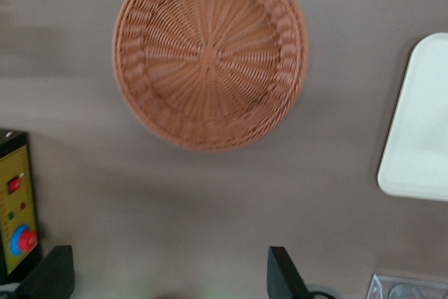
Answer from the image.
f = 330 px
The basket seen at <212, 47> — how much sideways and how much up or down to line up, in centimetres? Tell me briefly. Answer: It needs 3.7 cm to the right and 14.6 cm up.
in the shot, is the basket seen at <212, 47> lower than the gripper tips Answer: No.
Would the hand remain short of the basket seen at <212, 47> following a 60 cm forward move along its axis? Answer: no
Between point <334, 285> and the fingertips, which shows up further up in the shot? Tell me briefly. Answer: The fingertips are further up in the shot.
